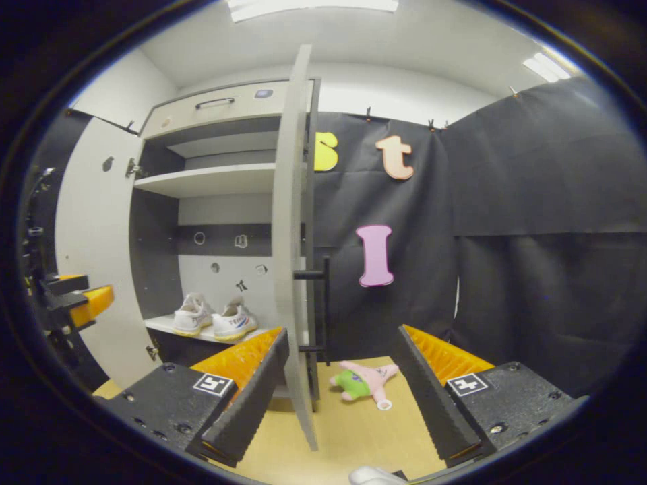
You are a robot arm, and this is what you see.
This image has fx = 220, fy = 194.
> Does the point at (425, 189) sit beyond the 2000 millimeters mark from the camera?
No.
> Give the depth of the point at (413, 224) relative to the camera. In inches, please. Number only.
40
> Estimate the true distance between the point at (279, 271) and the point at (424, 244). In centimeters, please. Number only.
99
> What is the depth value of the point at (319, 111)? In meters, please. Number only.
1.00
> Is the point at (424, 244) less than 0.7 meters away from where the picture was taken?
No.
